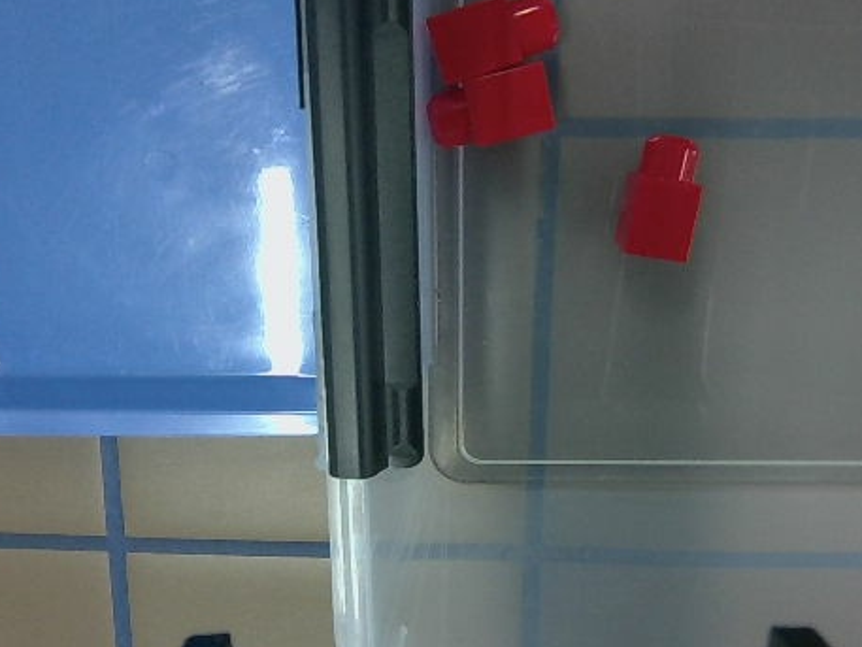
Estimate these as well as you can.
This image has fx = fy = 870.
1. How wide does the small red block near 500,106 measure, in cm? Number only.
3
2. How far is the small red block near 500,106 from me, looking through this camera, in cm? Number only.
40
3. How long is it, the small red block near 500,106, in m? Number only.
0.06
